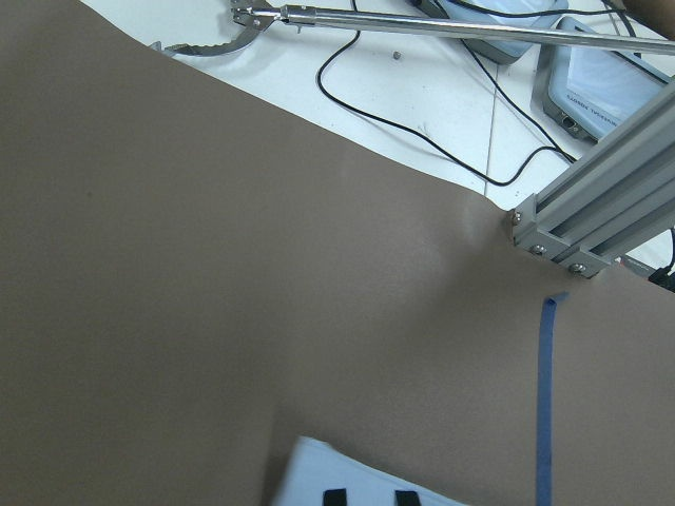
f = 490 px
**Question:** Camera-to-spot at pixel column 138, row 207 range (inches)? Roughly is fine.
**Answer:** 10

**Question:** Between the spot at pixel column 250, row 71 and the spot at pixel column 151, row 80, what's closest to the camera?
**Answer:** spot at pixel column 151, row 80

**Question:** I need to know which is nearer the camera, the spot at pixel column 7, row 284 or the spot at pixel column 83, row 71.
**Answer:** spot at pixel column 7, row 284

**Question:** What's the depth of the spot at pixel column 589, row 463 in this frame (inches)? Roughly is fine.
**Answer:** 11

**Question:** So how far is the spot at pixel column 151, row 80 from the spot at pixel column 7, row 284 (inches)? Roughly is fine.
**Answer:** 6

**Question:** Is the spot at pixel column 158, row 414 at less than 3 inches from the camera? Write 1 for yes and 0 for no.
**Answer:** 0

